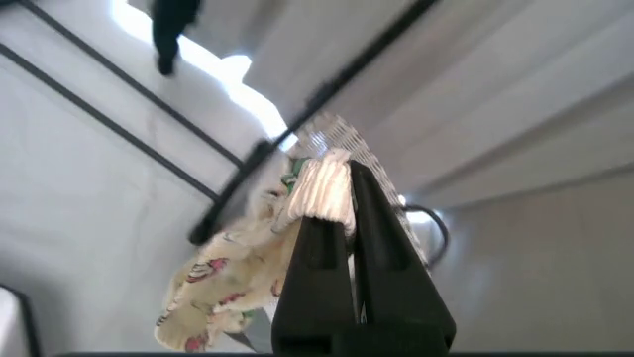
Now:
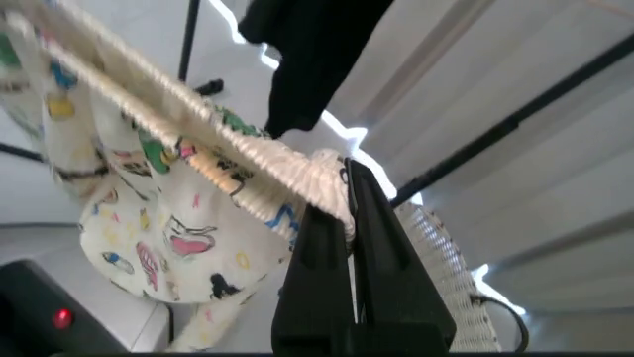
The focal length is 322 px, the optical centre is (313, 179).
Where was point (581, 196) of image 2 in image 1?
[494, 102]
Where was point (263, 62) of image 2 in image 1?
out of view
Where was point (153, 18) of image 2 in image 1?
out of view
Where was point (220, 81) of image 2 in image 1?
out of view
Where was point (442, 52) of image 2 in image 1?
out of view
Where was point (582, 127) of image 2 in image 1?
[500, 25]
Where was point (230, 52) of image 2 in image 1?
out of view
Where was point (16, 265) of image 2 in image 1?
out of view
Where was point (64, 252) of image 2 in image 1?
out of view
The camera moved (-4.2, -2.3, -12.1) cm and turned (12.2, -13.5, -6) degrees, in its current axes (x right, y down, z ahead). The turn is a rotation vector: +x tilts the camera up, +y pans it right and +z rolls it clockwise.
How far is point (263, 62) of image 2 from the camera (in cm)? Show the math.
In image 1: out of view, so can't triangulate
Estimated depth ≈ 133.8 cm
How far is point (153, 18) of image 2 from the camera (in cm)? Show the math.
In image 1: out of view, so can't triangulate
Estimated depth ≈ 121.8 cm
